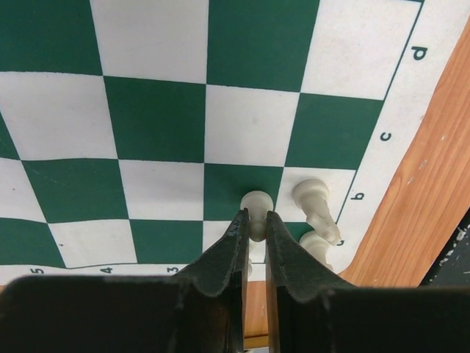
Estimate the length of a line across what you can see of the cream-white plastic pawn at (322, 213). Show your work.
Physical size ≈ 3.3 cm
Edge pixels: (303, 181), (339, 241)
Size in the image = √((339 - 303)² + (241 - 181)²) = 70 px
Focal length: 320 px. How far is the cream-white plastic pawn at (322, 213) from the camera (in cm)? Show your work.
Depth = focal length · physical size / size in the image = 320 · 3.3 / 70 = 15.1 cm
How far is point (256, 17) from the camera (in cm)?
10.7
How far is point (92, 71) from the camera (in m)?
0.11
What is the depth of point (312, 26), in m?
0.11
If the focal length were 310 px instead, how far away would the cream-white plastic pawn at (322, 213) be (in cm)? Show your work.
Depth = focal length · physical size / size in the image = 310 · 3.3 / 70 = 14.6 cm
